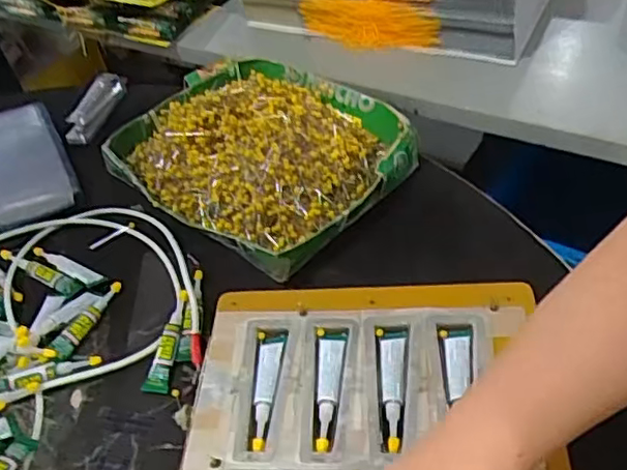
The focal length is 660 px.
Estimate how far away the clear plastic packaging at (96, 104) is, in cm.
79.0
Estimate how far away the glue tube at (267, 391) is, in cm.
44.6
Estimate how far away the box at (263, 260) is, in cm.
64.6
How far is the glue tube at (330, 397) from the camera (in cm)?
44.1
